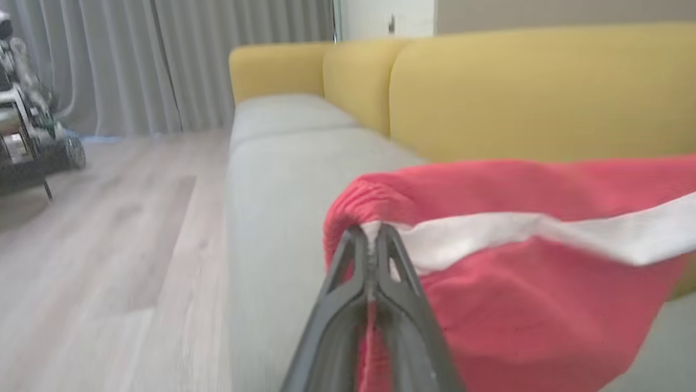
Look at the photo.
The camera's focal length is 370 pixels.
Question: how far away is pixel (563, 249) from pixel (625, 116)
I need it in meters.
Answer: Roughly 0.505m

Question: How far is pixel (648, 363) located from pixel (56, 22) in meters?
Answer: Roughly 3.954m

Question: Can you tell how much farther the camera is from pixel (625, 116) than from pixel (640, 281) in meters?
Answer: Roughly 0.349m

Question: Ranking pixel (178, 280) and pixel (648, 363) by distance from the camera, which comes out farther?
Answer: Pixel (178, 280)

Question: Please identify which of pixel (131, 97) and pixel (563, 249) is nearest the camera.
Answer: Pixel (563, 249)

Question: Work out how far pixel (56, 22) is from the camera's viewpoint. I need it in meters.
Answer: Roughly 2.917m

